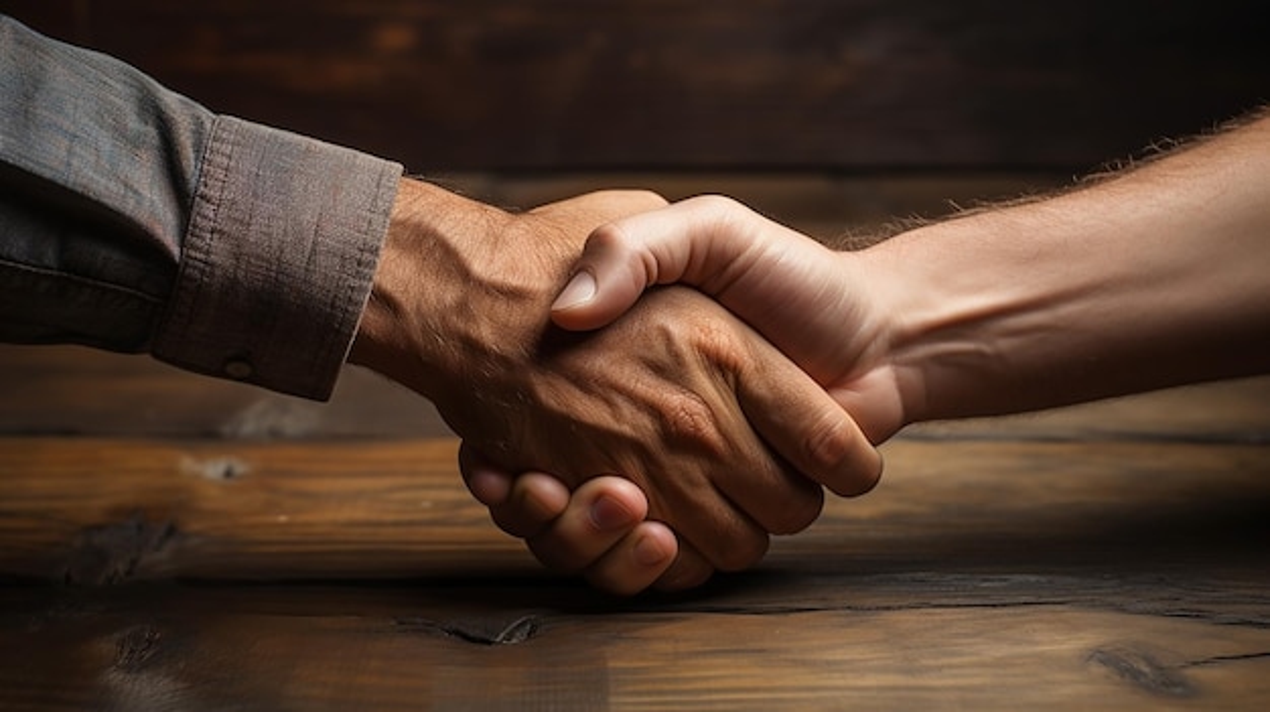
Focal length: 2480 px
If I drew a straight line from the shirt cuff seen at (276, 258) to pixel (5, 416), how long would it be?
290 millimetres.
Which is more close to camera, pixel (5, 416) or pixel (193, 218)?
Pixel (193, 218).
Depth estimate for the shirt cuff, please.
803 millimetres.
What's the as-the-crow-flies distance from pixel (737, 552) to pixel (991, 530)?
110 millimetres.
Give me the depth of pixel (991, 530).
900 millimetres.
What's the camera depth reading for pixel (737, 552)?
843 millimetres.
